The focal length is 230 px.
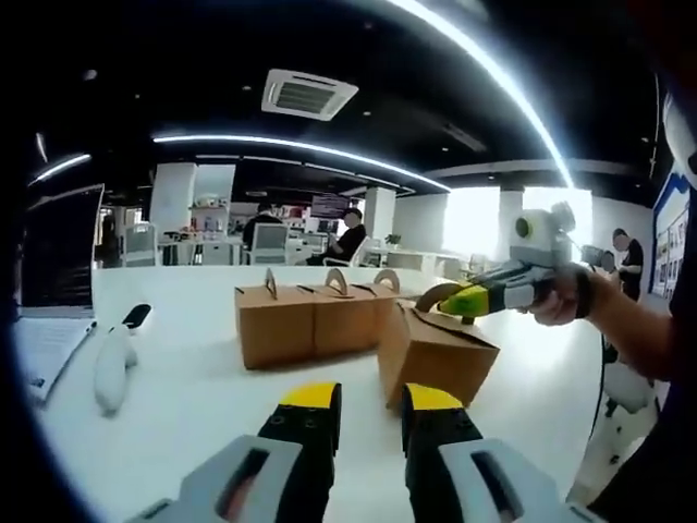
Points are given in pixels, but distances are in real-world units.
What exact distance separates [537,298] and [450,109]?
3035 millimetres

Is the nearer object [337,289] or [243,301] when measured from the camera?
[243,301]

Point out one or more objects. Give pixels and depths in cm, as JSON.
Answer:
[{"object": "white table", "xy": [196, 424], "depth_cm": 13.4}, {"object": "brown paper box", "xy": [436, 354], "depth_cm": 17.9}]

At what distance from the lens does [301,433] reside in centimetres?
6.5

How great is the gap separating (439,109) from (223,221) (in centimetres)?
356.6

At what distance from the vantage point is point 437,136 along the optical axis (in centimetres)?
295.1

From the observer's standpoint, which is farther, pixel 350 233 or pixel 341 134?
pixel 341 134

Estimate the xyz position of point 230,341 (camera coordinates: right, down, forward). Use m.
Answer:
(-0.208, 0.093, 0.301)

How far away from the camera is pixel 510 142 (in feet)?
8.309

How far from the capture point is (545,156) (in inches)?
99.12

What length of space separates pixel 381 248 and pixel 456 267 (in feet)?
5.498

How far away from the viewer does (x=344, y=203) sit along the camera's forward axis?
322.1cm

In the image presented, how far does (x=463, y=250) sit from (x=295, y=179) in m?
4.357

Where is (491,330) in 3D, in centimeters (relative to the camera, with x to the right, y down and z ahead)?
(28.7, 11.3, 46.4)

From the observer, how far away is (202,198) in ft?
9.495

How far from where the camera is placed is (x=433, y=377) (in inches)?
7.21

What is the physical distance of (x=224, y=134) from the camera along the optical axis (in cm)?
260.3

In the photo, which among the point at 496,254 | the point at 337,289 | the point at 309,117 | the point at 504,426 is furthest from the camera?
the point at 496,254
